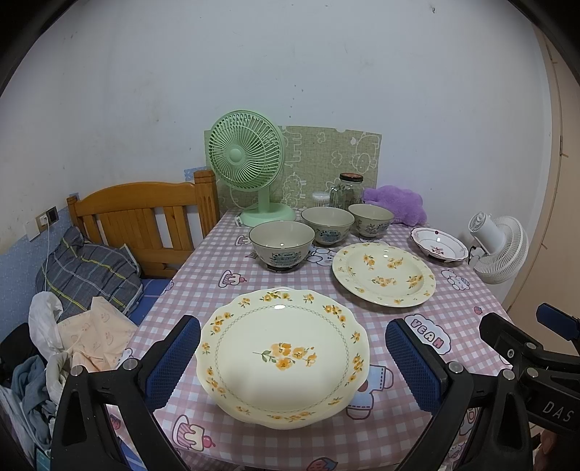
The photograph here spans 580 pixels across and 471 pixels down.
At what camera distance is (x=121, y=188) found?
2.328ft

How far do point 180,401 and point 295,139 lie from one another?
72.0 centimetres

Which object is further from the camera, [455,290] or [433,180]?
[433,180]

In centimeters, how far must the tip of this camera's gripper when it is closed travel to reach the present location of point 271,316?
19.9

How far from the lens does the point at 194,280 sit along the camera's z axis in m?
0.407

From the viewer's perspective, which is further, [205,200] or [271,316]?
[205,200]

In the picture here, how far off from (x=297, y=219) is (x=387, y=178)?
13.80 inches

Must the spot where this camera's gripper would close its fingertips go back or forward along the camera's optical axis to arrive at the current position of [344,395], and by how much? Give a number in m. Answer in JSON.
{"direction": "forward", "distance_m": 0.063}

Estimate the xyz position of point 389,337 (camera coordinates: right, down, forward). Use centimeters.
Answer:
(5.1, 4.4, 10.3)

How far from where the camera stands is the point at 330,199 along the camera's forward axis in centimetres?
65.2

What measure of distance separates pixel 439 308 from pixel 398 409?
219 mm

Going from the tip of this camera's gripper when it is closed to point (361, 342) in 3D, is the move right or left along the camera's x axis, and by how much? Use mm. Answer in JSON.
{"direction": "right", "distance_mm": 87}

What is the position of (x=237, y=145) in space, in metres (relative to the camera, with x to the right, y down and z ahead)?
(-0.129, -0.252, 0.467)

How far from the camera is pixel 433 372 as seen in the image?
6.3 centimetres

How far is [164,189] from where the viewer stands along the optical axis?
71.4 centimetres

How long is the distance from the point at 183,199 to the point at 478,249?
1.120 m

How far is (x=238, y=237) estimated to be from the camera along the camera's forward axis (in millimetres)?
563

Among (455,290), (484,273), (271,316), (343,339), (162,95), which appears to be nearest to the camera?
(343,339)

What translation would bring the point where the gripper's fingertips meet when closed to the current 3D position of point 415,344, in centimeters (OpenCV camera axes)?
(5.4, 0.5, -5.0)

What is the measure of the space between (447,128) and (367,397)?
0.857 meters

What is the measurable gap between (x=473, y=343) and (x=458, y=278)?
7.82 inches

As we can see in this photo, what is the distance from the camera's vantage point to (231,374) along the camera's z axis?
233 millimetres

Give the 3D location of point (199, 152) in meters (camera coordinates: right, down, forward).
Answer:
(-0.325, -0.352, 0.673)

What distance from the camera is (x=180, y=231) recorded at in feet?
2.655

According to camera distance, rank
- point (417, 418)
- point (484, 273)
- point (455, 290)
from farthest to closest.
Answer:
point (484, 273), point (455, 290), point (417, 418)

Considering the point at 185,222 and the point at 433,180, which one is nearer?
the point at 433,180

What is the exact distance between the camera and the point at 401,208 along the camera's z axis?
2.088 ft
